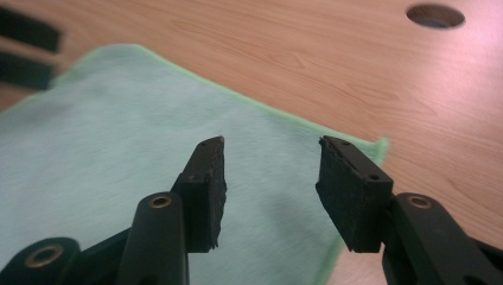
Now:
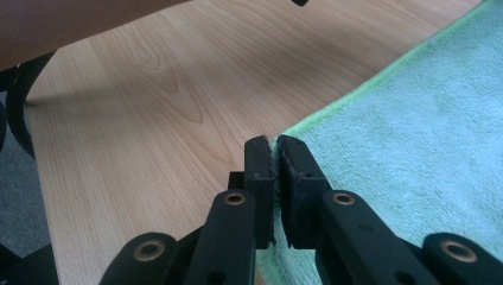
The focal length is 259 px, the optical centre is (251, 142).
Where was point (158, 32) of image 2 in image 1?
out of view
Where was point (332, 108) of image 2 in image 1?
out of view
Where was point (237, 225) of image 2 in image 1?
on the gripper
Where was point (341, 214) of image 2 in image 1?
on the gripper
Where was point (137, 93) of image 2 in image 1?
out of view
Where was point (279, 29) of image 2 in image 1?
out of view
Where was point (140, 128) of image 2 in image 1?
out of view
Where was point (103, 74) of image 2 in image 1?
out of view
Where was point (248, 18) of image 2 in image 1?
out of view
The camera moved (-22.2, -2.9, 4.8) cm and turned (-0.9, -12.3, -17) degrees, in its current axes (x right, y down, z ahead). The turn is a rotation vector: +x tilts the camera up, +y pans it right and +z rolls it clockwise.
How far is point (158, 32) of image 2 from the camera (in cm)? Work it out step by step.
Same point in image 1: out of view, so can't triangulate
Depth ~ 24.8 cm
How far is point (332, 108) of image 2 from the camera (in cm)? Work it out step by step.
Same point in image 1: out of view, so can't triangulate
Depth ~ 17.1 cm
